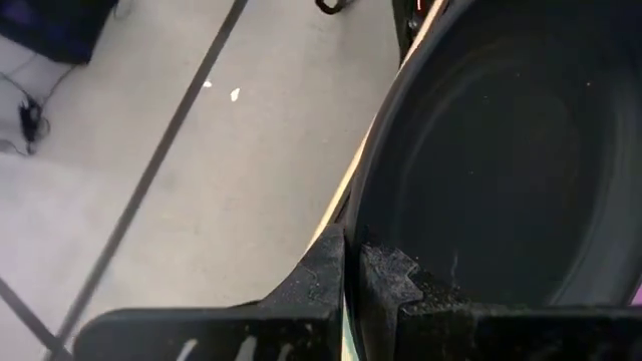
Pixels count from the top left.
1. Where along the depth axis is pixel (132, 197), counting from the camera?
149.4 centimeters
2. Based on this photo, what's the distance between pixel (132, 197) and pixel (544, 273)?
166.3 centimeters
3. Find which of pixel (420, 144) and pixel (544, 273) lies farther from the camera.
pixel (544, 273)
